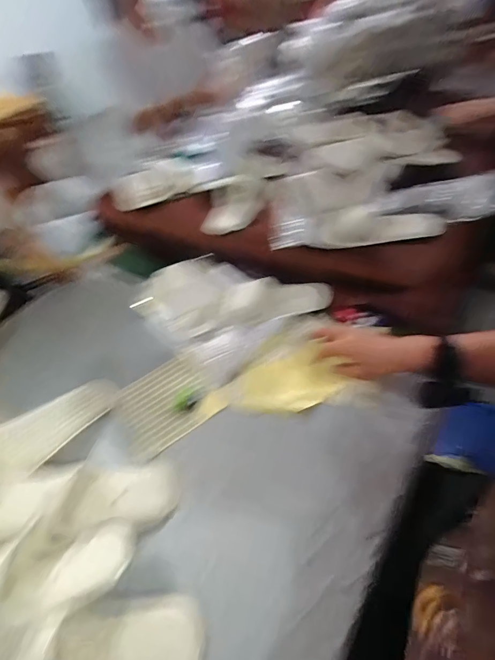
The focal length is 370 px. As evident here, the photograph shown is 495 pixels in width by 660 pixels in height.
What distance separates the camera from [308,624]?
43.5 centimetres

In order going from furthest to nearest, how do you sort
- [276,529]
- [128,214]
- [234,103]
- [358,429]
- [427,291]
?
[234,103] > [128,214] > [427,291] > [358,429] > [276,529]

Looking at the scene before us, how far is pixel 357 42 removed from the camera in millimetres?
1179

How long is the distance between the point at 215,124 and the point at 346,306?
833 mm

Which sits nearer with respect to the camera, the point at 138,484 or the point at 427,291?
the point at 138,484

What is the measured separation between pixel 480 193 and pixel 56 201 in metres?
1.309

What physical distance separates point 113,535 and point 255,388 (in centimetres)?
30.8

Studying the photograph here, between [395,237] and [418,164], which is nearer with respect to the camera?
[395,237]

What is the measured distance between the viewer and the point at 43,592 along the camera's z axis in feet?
1.424

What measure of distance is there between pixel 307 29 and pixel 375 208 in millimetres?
1007

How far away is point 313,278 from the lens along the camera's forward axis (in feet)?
2.541

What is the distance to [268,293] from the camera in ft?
2.463

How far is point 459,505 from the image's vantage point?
49.2 centimetres

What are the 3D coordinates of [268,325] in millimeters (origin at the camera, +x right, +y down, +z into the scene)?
(41, -9, 714)

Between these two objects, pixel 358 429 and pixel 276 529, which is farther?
pixel 358 429

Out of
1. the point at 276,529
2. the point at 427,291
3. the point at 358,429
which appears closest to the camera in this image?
the point at 276,529

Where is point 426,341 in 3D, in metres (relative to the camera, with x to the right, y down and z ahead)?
(0.243, 0.016, 0.498)

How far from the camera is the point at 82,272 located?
0.946m

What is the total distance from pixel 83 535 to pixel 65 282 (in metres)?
0.693

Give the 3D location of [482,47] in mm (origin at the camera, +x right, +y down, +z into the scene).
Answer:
(750, -902, 1170)

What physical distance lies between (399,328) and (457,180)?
0.327 m

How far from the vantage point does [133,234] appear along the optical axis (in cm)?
102.2

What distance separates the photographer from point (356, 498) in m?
0.520
